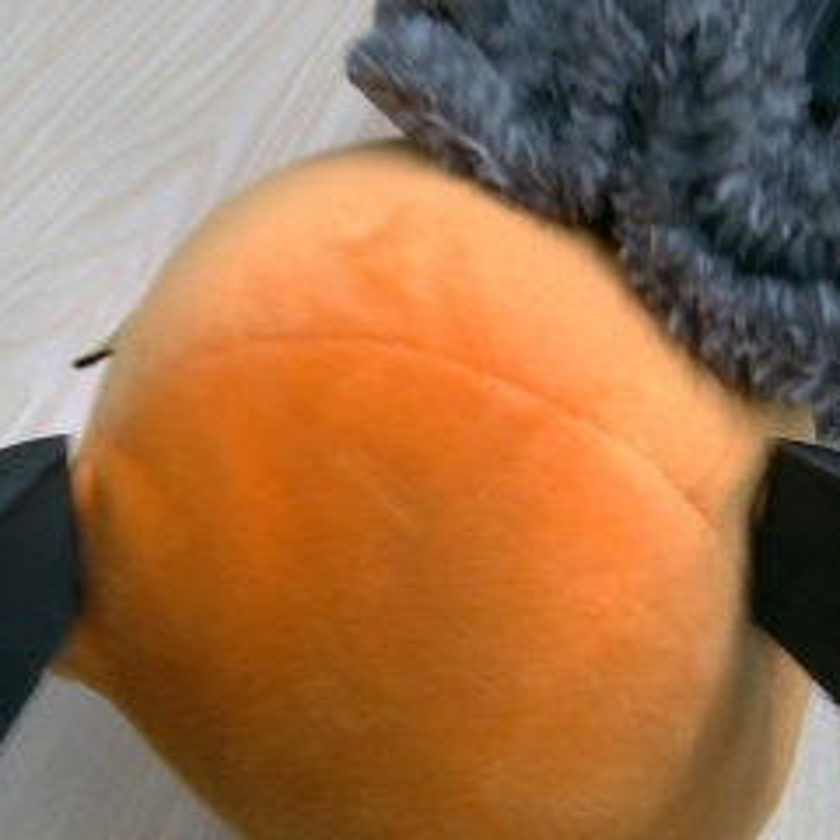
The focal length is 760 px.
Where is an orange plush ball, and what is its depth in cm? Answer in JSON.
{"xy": [421, 467], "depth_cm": 8.0}
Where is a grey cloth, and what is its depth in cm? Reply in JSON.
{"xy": [806, 243], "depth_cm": 9.2}
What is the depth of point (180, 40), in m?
0.32
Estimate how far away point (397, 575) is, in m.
0.08
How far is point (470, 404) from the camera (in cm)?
7.9
